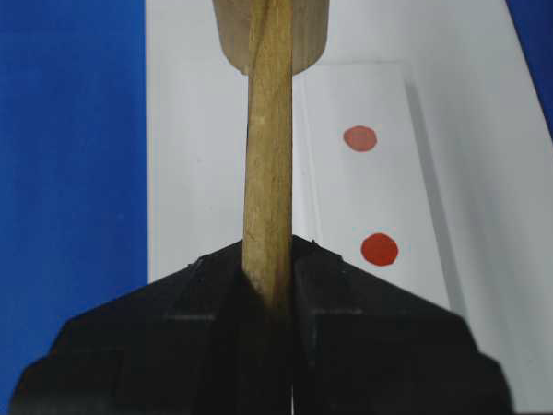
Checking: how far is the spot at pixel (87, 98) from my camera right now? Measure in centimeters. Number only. 34.6
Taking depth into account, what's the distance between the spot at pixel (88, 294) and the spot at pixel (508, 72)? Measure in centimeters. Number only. 27.2
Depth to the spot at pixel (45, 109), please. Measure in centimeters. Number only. 34.2
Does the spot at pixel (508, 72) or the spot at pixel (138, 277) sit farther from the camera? spot at pixel (508, 72)
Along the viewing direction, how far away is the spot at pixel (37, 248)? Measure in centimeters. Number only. 30.7
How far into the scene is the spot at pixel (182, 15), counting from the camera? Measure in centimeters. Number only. 36.6
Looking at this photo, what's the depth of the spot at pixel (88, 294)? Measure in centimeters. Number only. 29.8
